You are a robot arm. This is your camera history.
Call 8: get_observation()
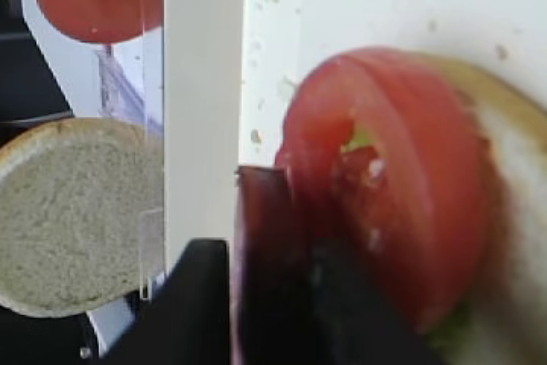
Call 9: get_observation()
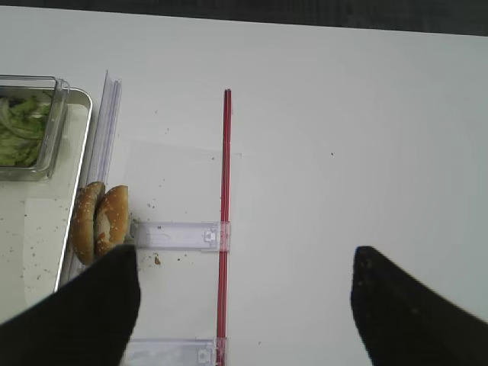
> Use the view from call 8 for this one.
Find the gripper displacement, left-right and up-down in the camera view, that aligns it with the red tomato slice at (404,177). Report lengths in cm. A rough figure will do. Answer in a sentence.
The gripper is lined up with the red tomato slice at (404,177) once it moves 2 cm right and 2 cm up.
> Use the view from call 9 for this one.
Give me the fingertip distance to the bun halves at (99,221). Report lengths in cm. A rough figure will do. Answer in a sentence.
The distance separating the bun halves at (99,221) from the fingertips is 31 cm.
